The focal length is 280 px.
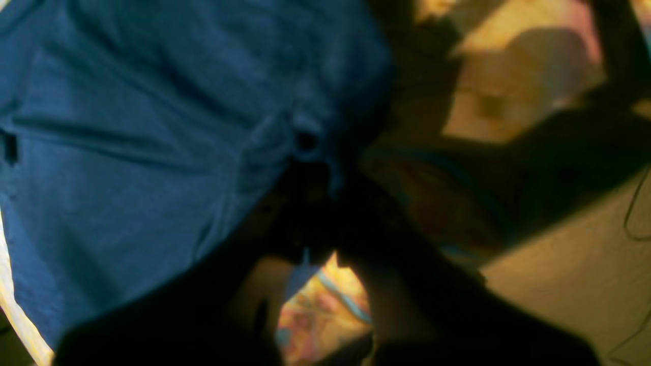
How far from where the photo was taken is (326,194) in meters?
0.095
